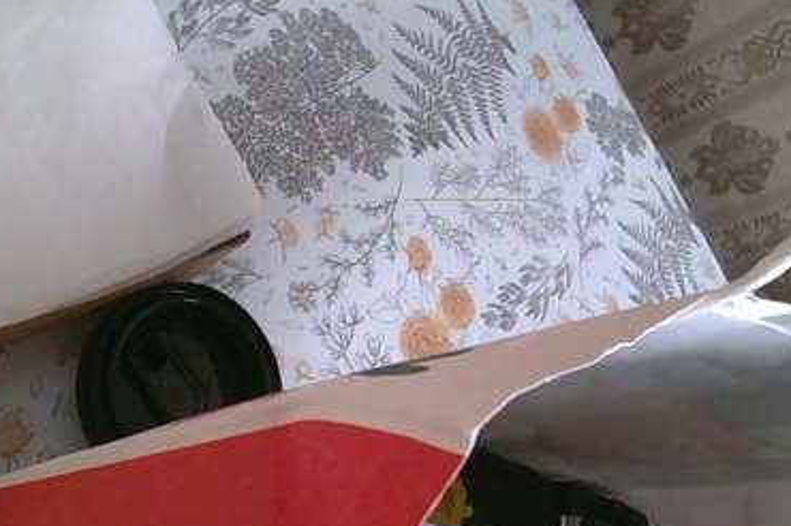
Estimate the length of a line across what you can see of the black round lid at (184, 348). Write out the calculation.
Real size ≈ 8.3 cm
Opposite edges: (77, 381), (257, 326)
Size in pixels = √((257 - 77)² + (381 - 326)²) = 188 px
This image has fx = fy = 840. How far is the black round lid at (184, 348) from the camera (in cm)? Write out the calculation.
Distance from the camera = focal length × real size / size in pixels = 840 × 8.3 / 188 = 37.1 cm
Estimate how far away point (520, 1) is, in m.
0.610
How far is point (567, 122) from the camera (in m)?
0.610
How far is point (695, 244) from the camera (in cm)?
68.3
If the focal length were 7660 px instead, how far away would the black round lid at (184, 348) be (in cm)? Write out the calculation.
Distance from the camera = focal length × real size / size in pixels = 7660 × 8.3 / 188 = 338.2 cm
